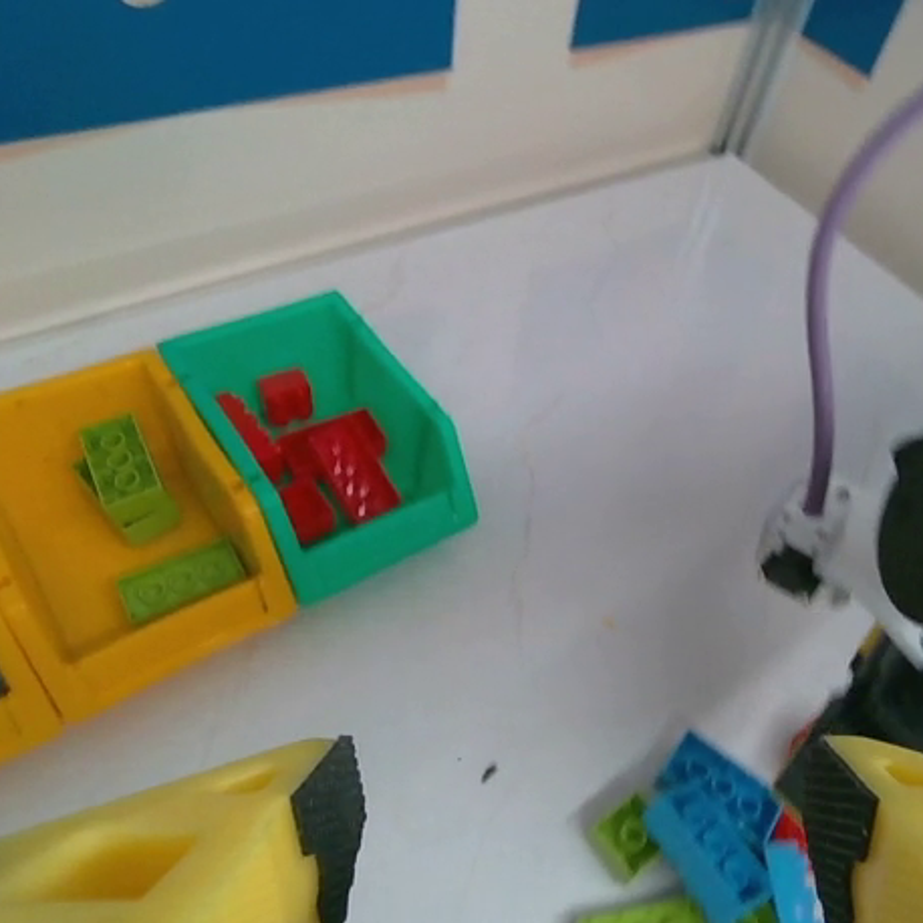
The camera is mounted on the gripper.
Taking its longest dimension, the blue brick located at (702, 845) measures about 6.7 cm.
